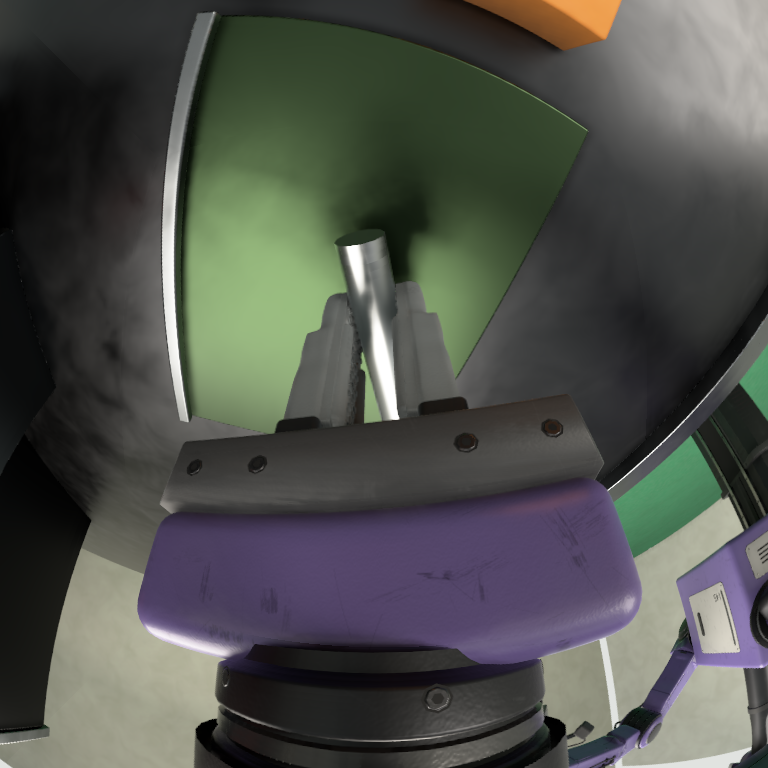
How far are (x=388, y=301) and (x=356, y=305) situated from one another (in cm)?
1.3

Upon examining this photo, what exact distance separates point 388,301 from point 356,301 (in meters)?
0.013

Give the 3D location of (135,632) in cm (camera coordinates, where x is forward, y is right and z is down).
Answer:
(245.5, -301.3, 301.3)

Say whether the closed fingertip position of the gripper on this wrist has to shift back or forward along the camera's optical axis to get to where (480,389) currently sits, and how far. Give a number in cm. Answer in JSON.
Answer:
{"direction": "forward", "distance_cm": 9.6}

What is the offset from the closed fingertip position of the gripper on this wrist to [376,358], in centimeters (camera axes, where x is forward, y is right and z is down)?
(-0.1, -0.1, 2.1)

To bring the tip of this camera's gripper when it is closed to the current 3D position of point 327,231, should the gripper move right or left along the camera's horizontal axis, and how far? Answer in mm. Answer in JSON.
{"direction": "left", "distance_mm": 24}

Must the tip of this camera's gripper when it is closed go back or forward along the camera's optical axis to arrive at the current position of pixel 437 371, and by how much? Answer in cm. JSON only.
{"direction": "back", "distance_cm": 5.8}

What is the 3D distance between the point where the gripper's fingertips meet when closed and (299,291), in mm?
47

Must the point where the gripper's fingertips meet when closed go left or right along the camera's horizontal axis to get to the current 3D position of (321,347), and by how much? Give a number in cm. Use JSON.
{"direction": "left", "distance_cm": 1.8}

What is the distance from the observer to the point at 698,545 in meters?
3.106

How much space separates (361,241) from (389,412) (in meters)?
0.089

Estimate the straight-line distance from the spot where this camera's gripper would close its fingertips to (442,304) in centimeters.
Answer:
4.3

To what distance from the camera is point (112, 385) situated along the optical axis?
23.8cm

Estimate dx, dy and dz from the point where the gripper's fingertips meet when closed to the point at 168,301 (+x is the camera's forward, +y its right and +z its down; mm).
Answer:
(7, -118, -14)

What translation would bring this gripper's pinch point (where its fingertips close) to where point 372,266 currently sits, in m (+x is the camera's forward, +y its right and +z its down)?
(-0.030, -0.001, -0.012)

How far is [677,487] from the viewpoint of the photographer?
234.2 cm

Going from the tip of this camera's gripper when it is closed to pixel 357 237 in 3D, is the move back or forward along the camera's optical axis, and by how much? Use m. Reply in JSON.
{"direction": "back", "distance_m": 0.030}

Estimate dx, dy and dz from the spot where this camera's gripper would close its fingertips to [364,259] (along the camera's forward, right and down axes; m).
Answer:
(-0.033, -0.004, -0.014)

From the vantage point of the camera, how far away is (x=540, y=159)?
11.9 cm

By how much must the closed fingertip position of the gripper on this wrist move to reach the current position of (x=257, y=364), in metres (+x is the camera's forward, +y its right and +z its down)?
(0.049, -0.076, 0.020)
